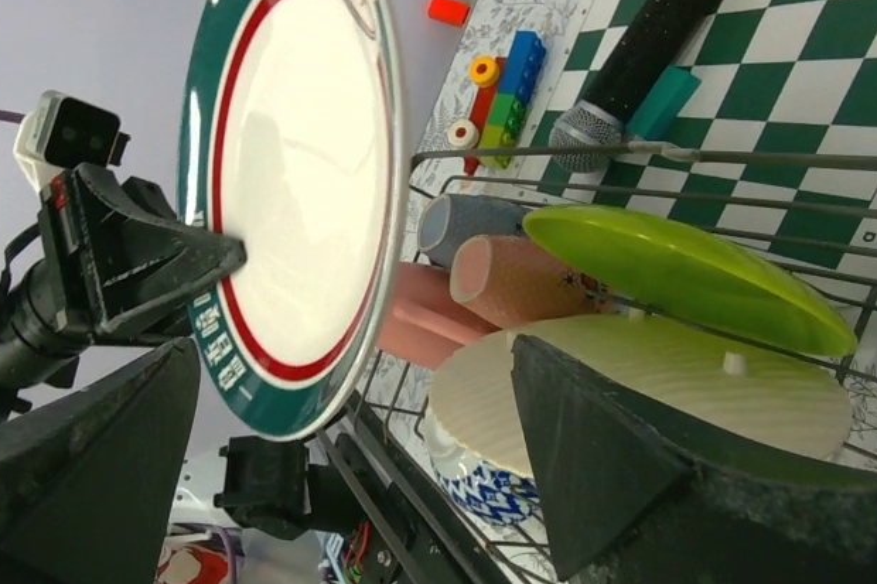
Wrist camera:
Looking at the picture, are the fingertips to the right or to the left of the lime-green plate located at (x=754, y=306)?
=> left
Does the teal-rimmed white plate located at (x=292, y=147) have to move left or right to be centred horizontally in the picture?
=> right
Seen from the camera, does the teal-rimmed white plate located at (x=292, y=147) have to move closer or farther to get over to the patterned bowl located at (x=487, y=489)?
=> farther
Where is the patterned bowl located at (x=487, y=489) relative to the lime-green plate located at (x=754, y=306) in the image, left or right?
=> left
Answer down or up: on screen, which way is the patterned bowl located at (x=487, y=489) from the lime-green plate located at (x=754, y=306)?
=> down
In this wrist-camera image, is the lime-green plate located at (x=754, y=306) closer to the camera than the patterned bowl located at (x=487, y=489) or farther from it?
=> closer
